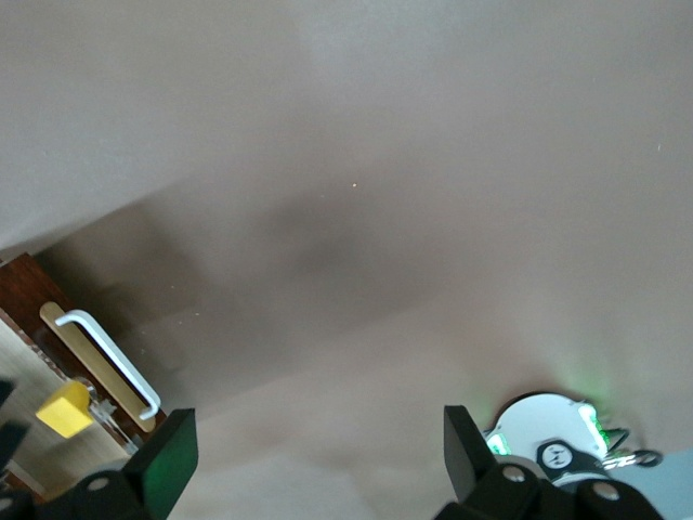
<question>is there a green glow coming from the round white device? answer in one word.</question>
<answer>yes</answer>
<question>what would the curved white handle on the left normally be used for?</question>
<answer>it's for gripping so you can pull or lift whatever it's attached to.</answer>
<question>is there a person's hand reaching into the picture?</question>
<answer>no, there isn't</answer>
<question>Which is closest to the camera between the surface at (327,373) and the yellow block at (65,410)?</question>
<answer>The yellow block at (65,410), by the look of it.</answer>
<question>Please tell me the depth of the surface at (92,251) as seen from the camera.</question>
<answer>Depth: 0.600 m.</answer>
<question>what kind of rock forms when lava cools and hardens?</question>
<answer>igneous rock</answer>
